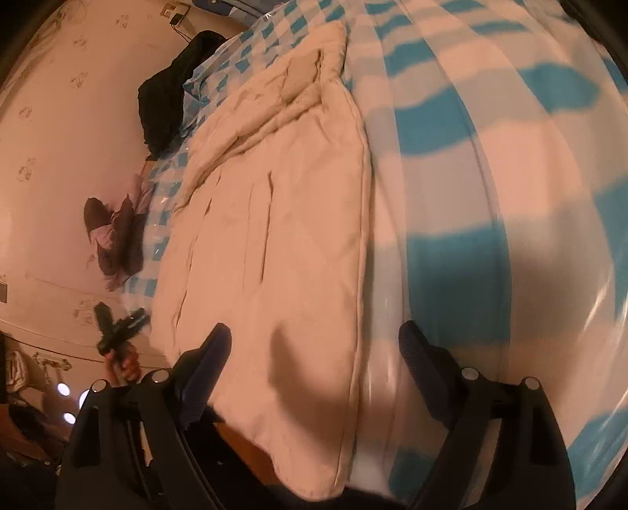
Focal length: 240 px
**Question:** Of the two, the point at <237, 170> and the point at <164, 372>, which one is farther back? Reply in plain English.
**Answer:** The point at <237, 170> is the farther one.

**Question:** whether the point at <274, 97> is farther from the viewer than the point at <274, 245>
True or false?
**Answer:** true

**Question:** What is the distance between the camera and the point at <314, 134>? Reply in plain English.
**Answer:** The depth is 20.3 centimetres.

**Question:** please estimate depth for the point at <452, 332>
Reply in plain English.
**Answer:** Approximately 9.4 centimetres.

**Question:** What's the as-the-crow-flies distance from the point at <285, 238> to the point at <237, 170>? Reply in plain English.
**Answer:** Somewhere around 18.3 centimetres.

